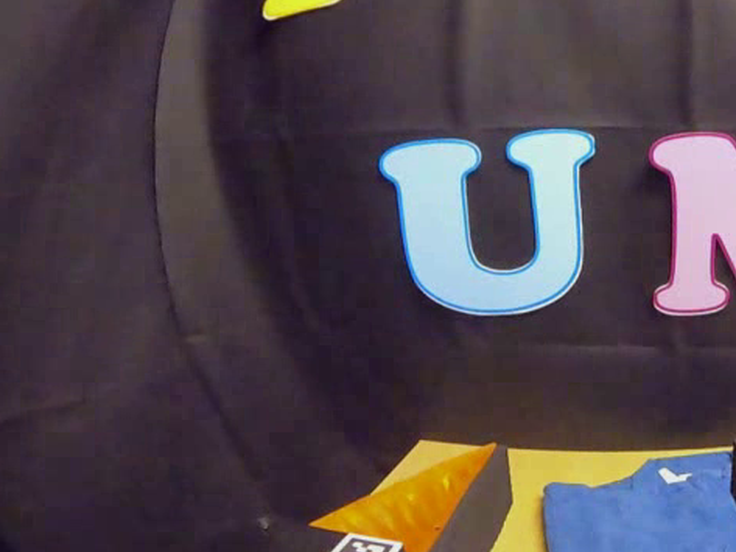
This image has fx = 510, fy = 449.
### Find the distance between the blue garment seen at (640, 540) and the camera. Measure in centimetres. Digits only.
45.1

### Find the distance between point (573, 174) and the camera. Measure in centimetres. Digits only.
64.3

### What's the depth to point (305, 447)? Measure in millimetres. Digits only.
993

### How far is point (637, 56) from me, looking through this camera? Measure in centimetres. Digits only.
54.9

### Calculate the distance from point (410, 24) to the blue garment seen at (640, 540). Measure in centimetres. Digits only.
88.6

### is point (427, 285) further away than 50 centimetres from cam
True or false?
true

